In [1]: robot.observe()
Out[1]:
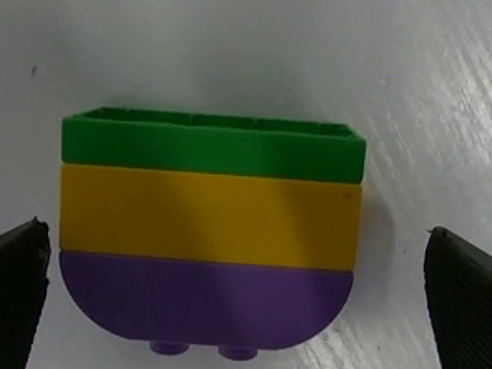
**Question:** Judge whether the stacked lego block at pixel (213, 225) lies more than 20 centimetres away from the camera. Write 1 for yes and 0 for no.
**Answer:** 0

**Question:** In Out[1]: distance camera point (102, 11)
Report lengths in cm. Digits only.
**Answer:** 16.2

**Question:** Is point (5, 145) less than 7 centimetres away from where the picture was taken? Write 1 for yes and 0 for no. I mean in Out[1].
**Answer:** 0

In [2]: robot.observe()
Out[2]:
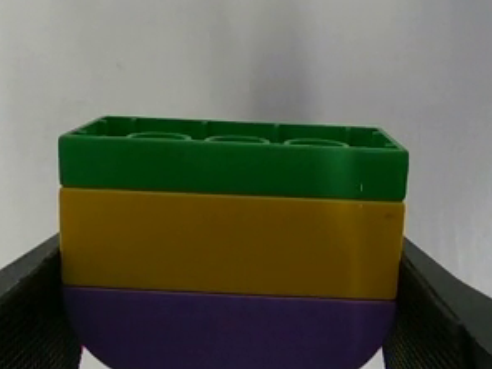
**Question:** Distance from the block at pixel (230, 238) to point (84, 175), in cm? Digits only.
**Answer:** 2.9

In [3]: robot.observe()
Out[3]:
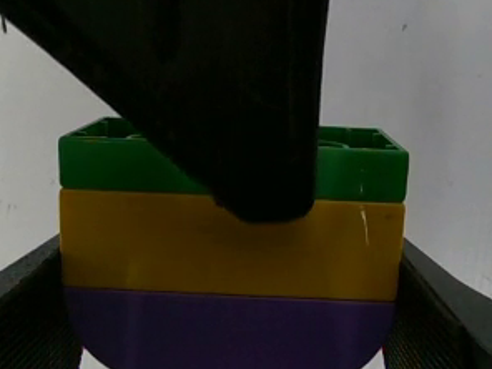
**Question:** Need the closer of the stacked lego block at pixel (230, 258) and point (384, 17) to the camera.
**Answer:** stacked lego block at pixel (230, 258)

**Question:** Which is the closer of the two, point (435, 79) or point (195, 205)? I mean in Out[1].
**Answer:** point (195, 205)

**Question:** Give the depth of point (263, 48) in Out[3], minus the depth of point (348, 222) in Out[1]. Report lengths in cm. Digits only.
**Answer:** -4.5

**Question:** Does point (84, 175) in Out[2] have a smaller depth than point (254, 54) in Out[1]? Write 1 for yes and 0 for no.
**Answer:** 1

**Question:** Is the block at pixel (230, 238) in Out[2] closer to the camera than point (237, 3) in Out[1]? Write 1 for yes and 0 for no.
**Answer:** 1

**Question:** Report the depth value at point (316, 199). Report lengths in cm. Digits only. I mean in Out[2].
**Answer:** 11.8

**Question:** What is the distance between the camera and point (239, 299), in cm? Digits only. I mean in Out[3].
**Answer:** 12.2

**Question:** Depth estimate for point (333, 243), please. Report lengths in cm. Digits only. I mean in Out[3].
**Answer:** 12.0

